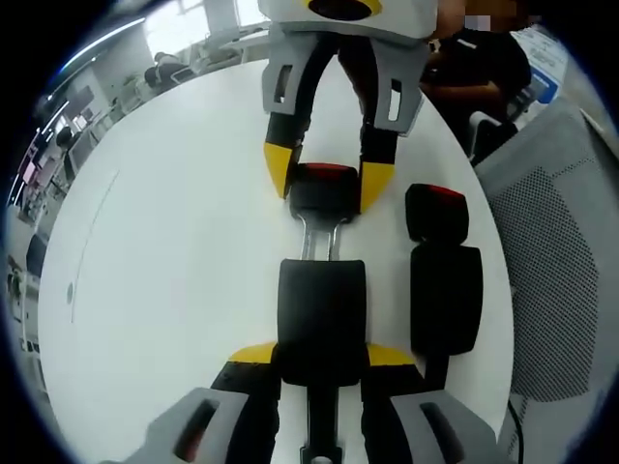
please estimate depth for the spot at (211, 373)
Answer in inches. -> 4.5
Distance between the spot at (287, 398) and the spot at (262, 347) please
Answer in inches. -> 2.1
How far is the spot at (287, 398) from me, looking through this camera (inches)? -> 4.3
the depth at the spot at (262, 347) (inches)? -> 3.7
